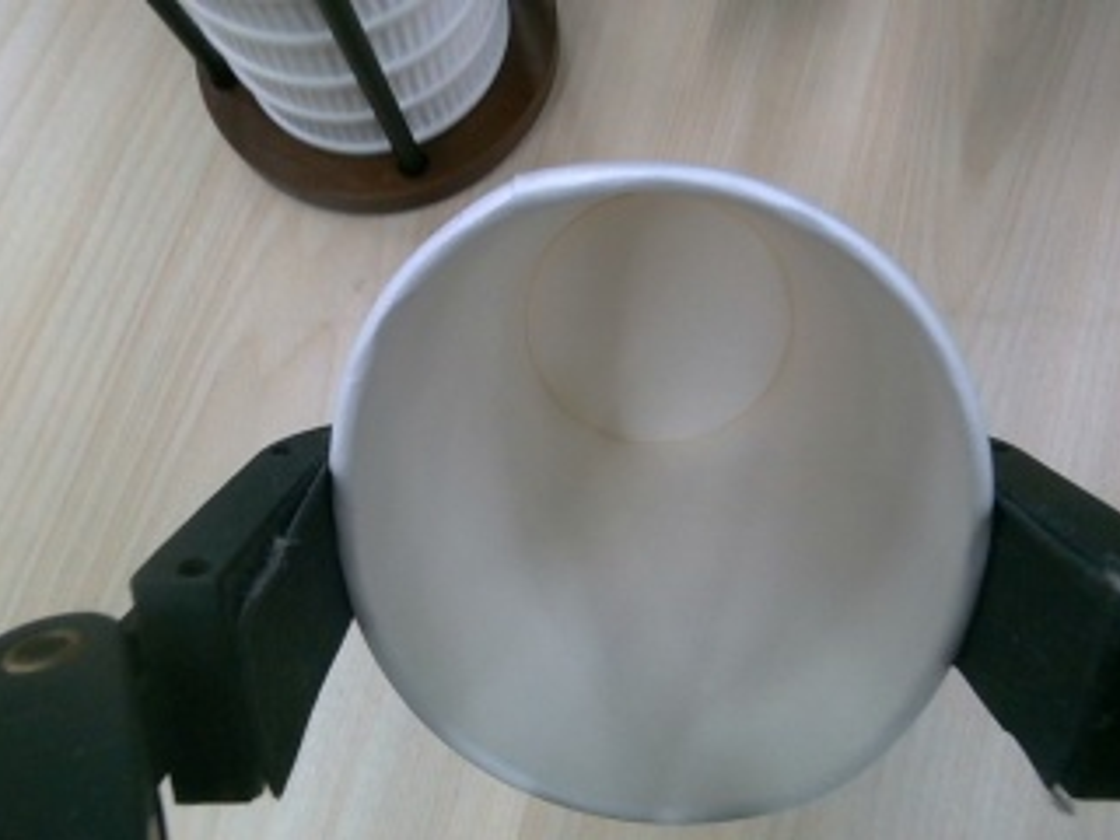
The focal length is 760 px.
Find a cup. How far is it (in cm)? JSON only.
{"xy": [663, 446], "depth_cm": 15.5}
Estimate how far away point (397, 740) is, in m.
0.196
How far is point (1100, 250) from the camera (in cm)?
21.2
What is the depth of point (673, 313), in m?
0.141
